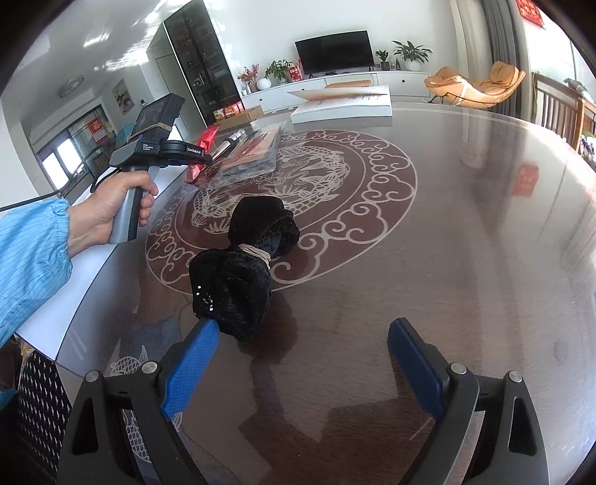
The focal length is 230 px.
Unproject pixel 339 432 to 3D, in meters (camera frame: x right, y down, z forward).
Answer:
(0.019, 0.088, 0.089)

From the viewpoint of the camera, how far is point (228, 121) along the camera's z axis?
2574 mm

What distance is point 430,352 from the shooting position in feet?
0.249

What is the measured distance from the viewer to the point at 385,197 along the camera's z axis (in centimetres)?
19.4

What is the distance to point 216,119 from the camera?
8.919ft

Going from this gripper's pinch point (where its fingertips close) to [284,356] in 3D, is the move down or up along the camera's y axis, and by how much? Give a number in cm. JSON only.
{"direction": "down", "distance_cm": 2.2}

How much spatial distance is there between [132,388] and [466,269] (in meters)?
0.188

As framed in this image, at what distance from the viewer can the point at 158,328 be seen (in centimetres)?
16.0

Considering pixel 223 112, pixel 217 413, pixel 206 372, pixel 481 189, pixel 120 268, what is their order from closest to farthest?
1. pixel 217 413
2. pixel 206 372
3. pixel 481 189
4. pixel 120 268
5. pixel 223 112

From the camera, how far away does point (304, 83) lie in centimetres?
220.0

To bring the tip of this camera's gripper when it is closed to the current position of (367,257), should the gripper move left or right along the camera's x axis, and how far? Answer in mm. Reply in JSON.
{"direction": "right", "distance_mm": 44}

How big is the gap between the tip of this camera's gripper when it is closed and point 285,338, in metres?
0.017

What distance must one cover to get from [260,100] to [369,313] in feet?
10.698

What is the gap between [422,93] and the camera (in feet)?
6.009

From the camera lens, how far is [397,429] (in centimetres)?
8.2

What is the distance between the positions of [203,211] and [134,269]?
0.383 feet

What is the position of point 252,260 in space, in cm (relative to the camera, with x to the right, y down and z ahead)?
(-2.8, 0.3, 12.7)

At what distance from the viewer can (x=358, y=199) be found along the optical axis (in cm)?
20.1

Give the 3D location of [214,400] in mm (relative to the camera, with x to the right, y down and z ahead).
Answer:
(-54, 88, 113)

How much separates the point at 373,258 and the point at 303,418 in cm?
11.2

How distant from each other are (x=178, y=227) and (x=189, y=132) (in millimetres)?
4863

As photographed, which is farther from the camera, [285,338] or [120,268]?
[120,268]

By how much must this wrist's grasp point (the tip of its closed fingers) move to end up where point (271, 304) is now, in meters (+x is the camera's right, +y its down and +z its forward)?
(-0.022, -0.004, 0.022)

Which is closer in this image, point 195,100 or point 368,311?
point 368,311

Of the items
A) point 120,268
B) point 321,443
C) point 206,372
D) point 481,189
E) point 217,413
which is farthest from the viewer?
point 120,268

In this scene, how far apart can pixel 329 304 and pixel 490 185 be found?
21.0 centimetres
